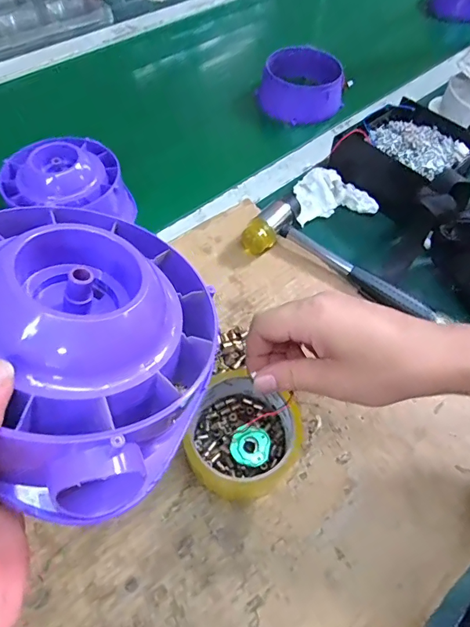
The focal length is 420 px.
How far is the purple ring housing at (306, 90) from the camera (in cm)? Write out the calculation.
Opposite edges: (259, 85), (344, 85)
Actual size ≈ 13.0 cm
Apparent size = 344 − 259 = 85 px
Depth = focal length × actual size ÷ apparent size = 420 × 13.0 ÷ 85 = 64.2 cm
